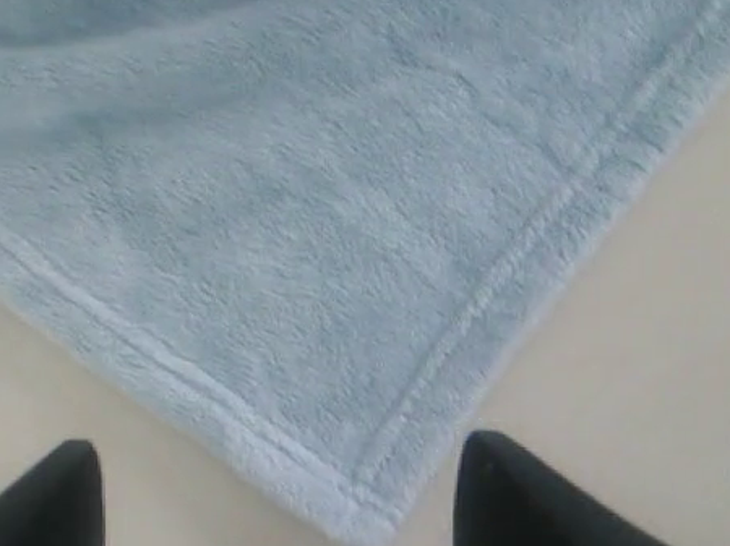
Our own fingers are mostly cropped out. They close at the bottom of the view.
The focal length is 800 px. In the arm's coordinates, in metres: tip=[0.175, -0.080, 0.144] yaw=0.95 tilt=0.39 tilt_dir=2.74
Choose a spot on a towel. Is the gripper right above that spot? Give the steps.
Towel: pixel (291, 195)
Going straight down, the gripper lands at: (322, 419)
Gap right in the picture ≈ -0.011 m
Gap up in the picture ≈ 0.077 m
Picture right, in the arm's axes = (cos(yaw), sin(yaw)) = (cos(0.95), sin(0.95)) = (0.582, 0.813)
Picture up, in the arm's axes = (-sin(yaw), cos(yaw)) = (-0.813, 0.582)
Move = gap right * picture right + gap up * picture up = -0.011 * (0.582, 0.813) + 0.077 * (-0.813, 0.582) = (-0.069, 0.036) m
New position = tip + move = (0.175, -0.080) + (-0.069, 0.036) = (0.106, -0.044) m
Distance to move = sqrt((-0.069)^2 + 0.036^2) = 0.078 m
Lined up (within 0.02 m)? 0.078 >= 0.02, so no
